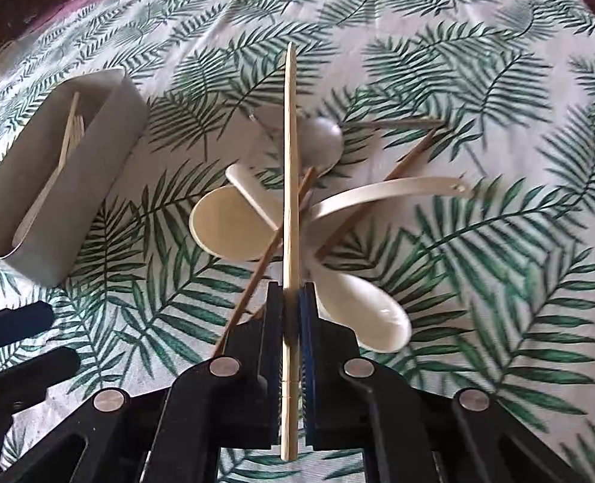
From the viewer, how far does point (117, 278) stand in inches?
9.48

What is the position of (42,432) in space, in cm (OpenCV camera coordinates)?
(-17.6, 14.1, 18.9)

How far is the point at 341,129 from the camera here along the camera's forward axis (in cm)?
26.6

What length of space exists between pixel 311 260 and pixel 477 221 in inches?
4.07

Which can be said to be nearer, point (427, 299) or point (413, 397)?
point (413, 397)

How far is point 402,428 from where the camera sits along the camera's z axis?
6.5 cm

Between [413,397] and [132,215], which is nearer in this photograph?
[413,397]

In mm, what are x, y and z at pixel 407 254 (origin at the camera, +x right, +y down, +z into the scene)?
(64, 8, 208)

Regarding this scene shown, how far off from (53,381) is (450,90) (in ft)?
1.072

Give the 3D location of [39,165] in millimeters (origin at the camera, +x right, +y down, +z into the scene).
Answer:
(-269, -72, 313)

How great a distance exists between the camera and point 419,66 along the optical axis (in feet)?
0.937

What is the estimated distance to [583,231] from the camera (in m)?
0.185

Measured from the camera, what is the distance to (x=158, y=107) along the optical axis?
0.332 metres

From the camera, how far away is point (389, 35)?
1.038 feet

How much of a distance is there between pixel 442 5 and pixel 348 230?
1.006ft

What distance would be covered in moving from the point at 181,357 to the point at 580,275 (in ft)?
0.797

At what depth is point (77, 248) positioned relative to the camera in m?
0.257

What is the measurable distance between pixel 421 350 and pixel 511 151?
0.503 ft

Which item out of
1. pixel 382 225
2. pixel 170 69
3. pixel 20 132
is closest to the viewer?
pixel 382 225

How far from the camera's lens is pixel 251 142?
0.278m

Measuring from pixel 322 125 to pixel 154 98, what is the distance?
7.76 inches

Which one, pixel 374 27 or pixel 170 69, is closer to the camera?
pixel 374 27

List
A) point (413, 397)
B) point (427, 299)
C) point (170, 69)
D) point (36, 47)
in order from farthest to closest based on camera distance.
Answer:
point (36, 47) → point (170, 69) → point (427, 299) → point (413, 397)
